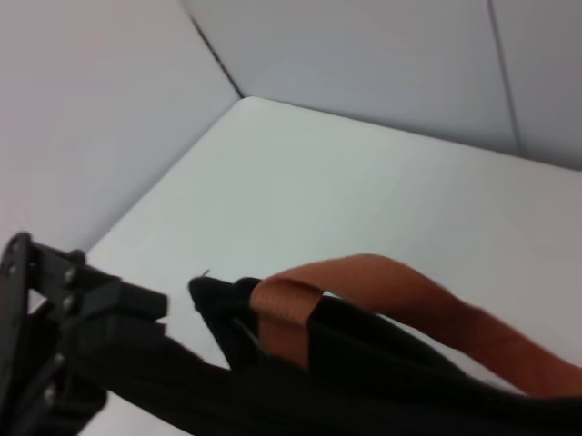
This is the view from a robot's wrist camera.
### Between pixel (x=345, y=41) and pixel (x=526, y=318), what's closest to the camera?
pixel (x=526, y=318)

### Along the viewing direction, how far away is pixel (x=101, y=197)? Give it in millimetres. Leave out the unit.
691

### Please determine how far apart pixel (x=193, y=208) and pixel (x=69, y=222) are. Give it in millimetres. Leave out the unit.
158

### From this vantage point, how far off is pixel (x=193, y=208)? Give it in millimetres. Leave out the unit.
647

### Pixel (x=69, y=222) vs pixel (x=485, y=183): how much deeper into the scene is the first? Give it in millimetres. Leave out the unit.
191

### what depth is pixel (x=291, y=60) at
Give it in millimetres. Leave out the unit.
625

